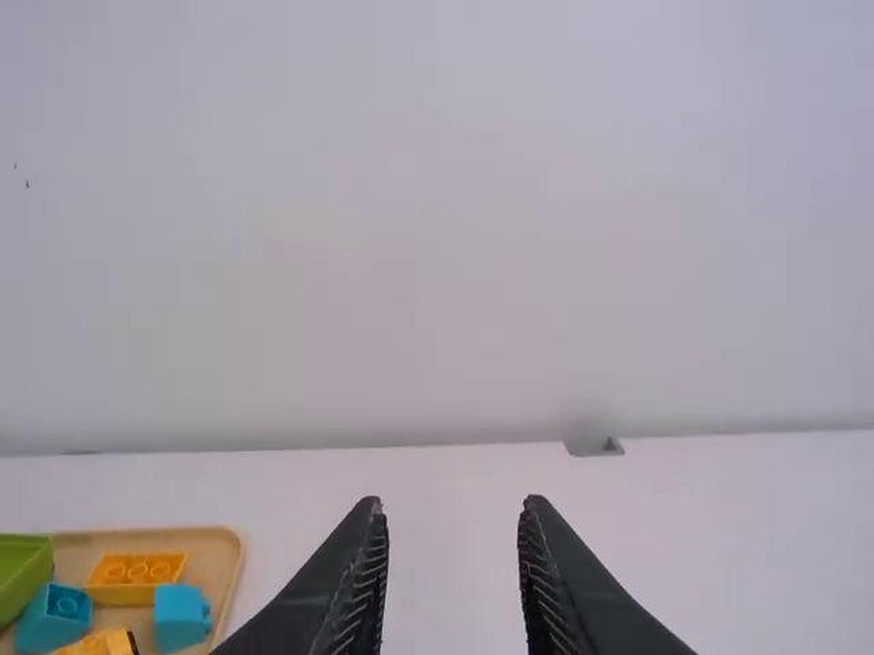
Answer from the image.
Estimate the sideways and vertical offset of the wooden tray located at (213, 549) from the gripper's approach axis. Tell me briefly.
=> You'd move 200mm to the left and 291mm down.
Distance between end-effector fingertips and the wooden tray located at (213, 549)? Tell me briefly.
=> Distance is 434mm.
